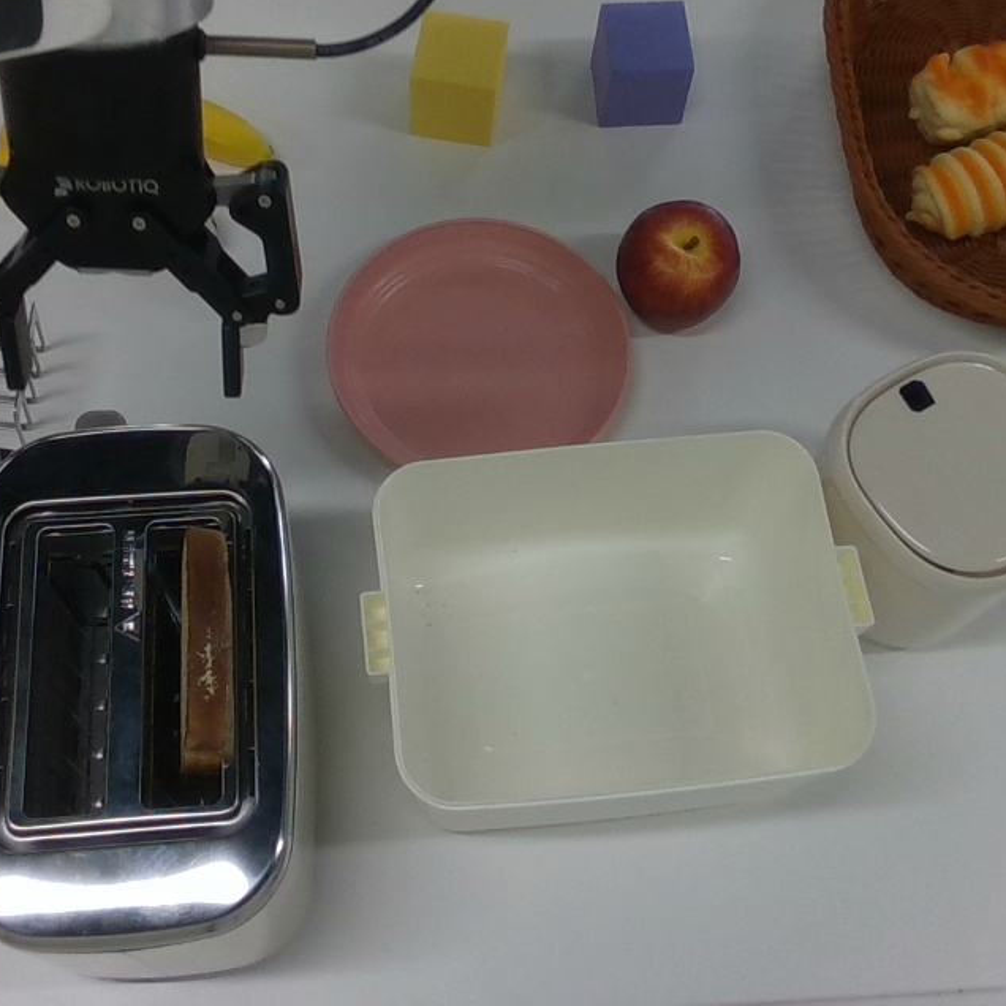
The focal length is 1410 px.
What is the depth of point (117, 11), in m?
0.484
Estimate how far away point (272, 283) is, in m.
0.582
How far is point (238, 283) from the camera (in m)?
0.600
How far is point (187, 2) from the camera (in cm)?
50.1
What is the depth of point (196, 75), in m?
0.538
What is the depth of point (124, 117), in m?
0.513
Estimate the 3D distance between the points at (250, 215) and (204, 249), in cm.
3.4
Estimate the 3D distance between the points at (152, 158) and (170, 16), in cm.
5.5
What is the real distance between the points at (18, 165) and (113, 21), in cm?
9.1
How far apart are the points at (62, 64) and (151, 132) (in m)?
0.040
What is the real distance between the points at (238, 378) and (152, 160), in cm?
11.9
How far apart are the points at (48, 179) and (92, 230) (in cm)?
2.6
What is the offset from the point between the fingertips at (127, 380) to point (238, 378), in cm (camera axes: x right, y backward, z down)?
5.0, 0.6, 0.0
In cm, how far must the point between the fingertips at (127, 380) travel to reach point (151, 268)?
6.5
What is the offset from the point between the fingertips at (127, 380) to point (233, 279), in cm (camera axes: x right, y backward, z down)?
5.0, 2.0, -4.2
